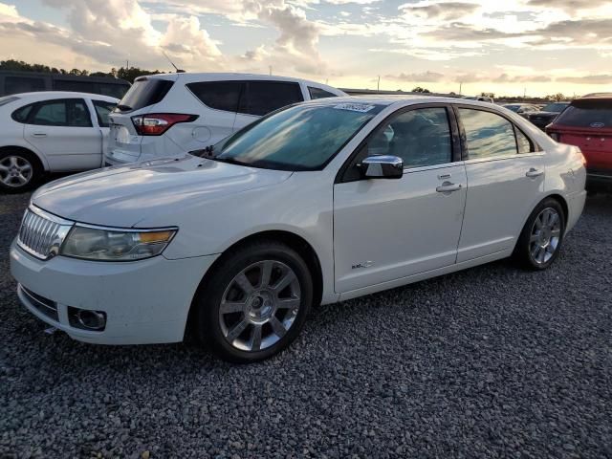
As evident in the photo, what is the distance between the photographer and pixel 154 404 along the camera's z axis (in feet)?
8.91

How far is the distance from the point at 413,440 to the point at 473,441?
11.5 inches

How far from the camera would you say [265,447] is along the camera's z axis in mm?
2430

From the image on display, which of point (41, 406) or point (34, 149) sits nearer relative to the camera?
point (41, 406)

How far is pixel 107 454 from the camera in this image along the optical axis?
2336 millimetres

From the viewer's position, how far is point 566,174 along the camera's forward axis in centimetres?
497

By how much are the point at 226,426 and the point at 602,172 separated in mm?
6920

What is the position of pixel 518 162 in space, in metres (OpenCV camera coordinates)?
(1.83, -0.58, 4.50)

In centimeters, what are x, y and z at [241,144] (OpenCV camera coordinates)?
(-50, -65, 404)

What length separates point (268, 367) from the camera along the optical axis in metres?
3.12

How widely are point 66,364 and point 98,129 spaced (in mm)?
6266

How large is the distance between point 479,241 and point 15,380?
3392 millimetres

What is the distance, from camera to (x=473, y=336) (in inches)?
142

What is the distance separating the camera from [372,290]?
12.0ft

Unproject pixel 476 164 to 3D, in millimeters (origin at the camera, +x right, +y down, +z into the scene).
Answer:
(1347, -509, 4141)

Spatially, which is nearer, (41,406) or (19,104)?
(41,406)

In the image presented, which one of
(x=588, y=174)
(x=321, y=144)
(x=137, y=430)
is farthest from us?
(x=588, y=174)

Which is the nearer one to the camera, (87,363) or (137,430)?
(137,430)

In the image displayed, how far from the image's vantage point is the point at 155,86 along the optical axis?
6.36 metres

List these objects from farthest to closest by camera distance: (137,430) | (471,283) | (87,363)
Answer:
(471,283) > (87,363) > (137,430)

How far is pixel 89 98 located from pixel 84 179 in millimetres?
5747

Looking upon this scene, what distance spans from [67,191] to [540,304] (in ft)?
11.7

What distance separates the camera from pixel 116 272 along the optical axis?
266 centimetres
